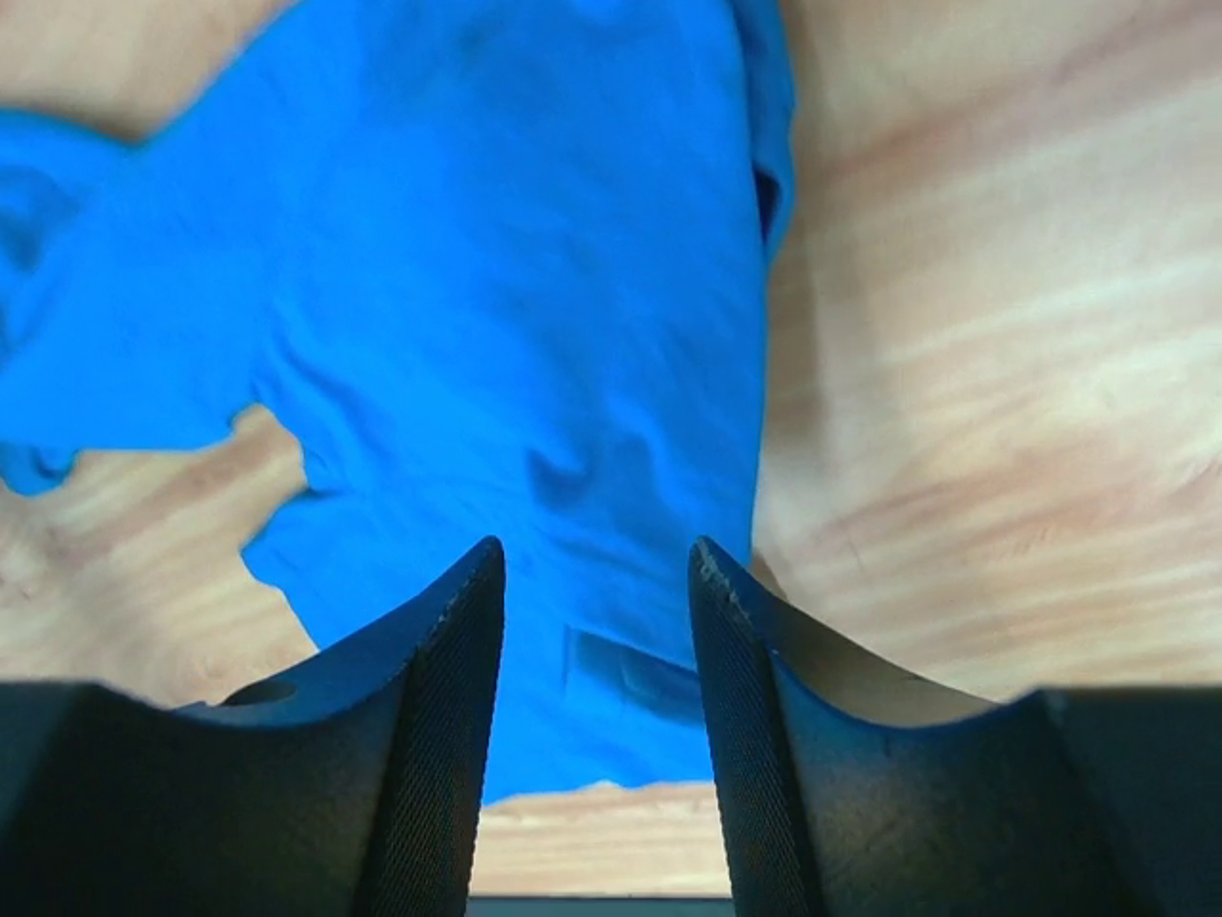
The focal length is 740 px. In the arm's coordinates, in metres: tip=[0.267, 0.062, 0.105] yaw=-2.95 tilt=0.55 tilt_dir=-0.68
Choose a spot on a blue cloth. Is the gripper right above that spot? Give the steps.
Blue cloth: pixel (468, 234)
Going straight down, the gripper lands at: (661, 468)
Offset right in the picture ≈ -0.055 m
Offset up in the picture ≈ 0.051 m
Picture right, in the arm's axes = (cos(yaw), sin(yaw)) = (cos(-2.95), sin(-2.95)) = (-0.982, -0.190)
Picture up, in the arm's axes = (-sin(yaw), cos(yaw)) = (0.190, -0.982)
Move = offset right · picture right + offset up · picture up = -0.055 · (-0.982, -0.190) + 0.051 · (0.190, -0.982) = (0.064, -0.040) m
New position = tip + move = (0.267, 0.062) + (0.064, -0.040) = (0.331, 0.022) m
Distance to move = √(0.064² + (-0.040)²) = 0.075 m
Lined up (within 0.02 m)? 0.075 ≥ 0.02, so no
